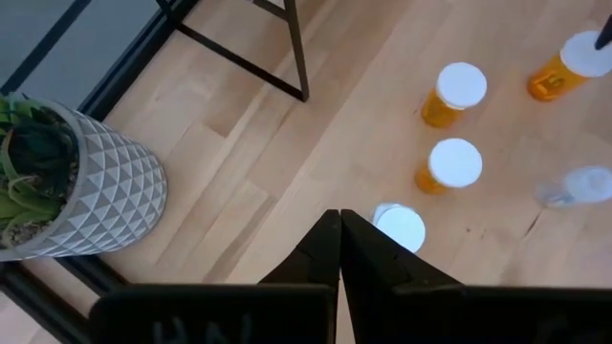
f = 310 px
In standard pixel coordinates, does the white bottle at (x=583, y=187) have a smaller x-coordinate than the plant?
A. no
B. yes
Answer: A
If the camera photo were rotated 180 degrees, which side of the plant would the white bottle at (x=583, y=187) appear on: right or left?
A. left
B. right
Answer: A
